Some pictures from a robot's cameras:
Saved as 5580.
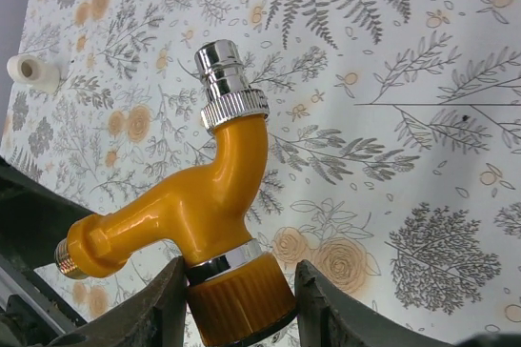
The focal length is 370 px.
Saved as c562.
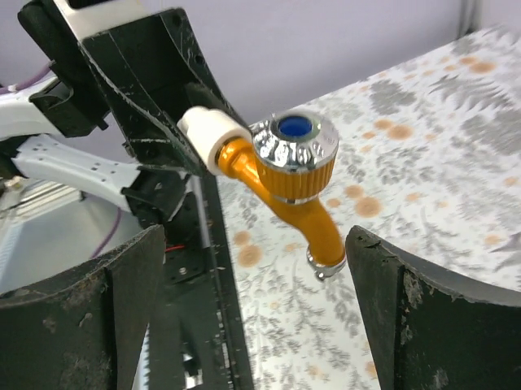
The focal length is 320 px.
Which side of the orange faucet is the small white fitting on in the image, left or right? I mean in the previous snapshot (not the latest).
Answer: left
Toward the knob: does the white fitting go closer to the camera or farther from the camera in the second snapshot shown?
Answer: closer
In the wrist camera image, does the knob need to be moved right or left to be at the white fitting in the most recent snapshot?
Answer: left
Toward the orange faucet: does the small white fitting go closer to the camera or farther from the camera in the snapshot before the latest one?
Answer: closer
